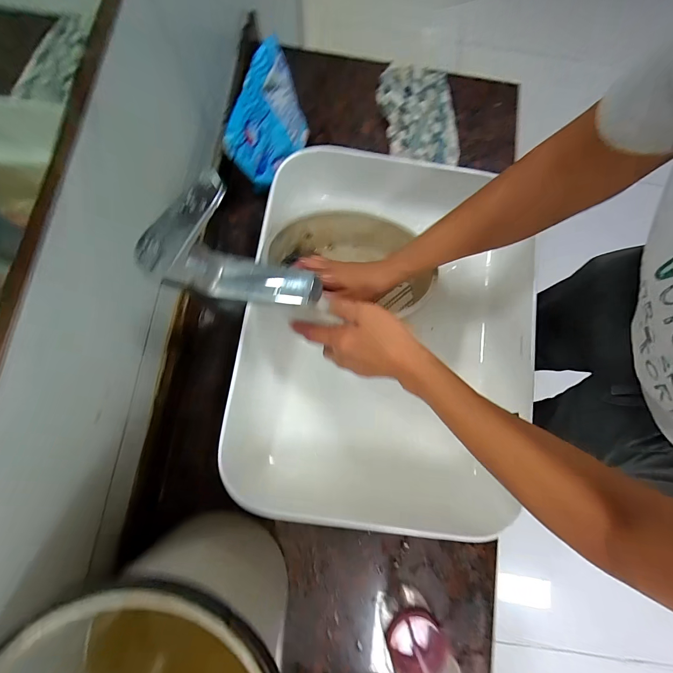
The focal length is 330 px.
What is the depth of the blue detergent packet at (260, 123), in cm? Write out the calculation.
Edges: (281, 50), (237, 167)
Actual size ≈ 19.7 cm
Size in pixels = √((281 - 237)² + (167 - 50)²) = 125 px
Depth = focal length · actual size / size in pixels = 330 · 19.7 / 125 = 52.0 cm
